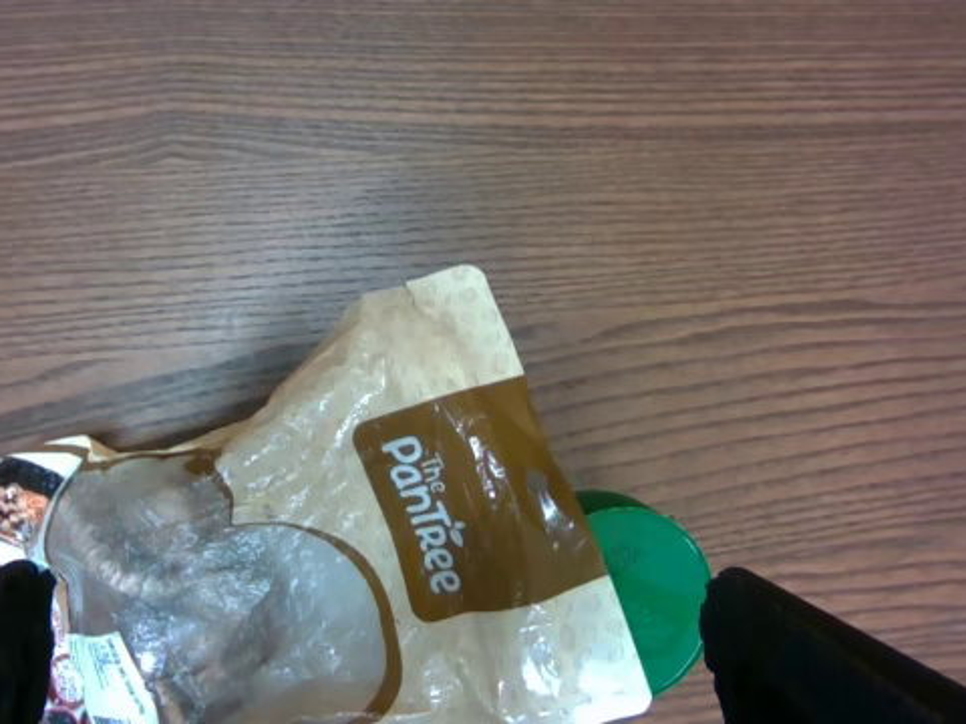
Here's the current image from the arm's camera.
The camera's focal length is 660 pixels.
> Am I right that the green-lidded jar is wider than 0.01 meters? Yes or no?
Yes
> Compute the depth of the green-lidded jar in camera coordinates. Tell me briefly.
About 0.210 meters from the camera.
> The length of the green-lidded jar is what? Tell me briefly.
It measures roughly 0.058 meters.
